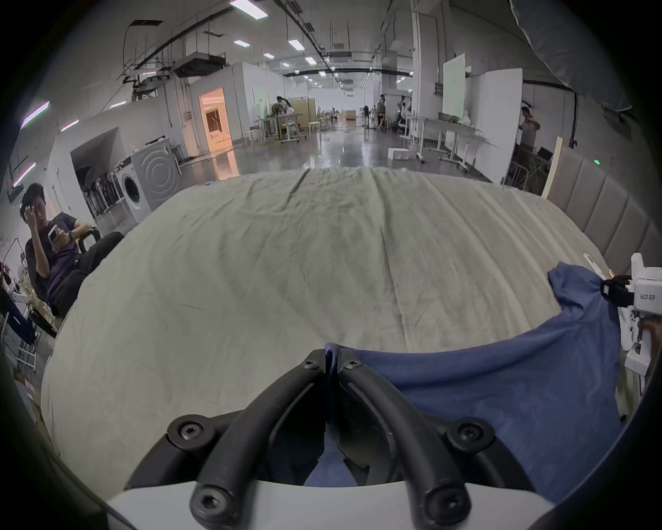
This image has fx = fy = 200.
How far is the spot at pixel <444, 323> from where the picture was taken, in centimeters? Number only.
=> 22
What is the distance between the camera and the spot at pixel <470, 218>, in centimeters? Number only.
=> 40
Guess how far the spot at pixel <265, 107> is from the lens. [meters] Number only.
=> 5.06
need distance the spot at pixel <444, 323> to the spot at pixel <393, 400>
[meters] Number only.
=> 0.20
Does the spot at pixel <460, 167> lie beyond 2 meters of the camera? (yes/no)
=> Yes.
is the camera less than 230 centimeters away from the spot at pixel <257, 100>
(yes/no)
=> No.
